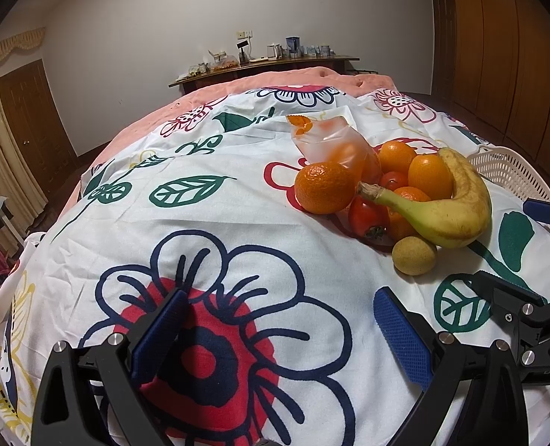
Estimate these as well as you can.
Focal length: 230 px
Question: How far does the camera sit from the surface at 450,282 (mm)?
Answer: 107 millimeters.

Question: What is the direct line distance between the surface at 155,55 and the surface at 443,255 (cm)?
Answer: 326.2 centimeters.

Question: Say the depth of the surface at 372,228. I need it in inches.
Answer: 5.4 inches.

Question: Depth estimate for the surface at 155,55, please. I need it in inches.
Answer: 78.8 inches.

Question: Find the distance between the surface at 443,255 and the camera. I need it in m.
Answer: 0.119 meters.

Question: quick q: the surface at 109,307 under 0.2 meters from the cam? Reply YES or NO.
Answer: YES.

